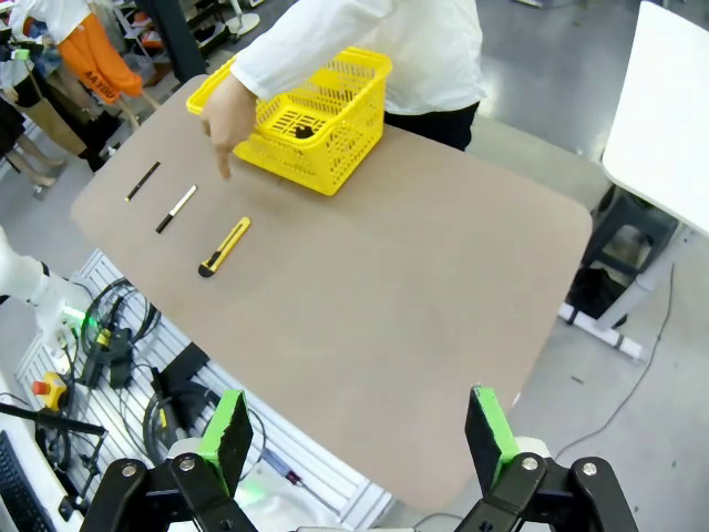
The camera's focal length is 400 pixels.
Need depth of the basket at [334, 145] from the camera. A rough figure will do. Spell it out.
six hundred forty-six millimetres
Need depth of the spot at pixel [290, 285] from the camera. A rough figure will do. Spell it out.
six hundred ninety-eight millimetres
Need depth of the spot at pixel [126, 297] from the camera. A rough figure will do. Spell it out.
nine hundred thirty-seven millimetres
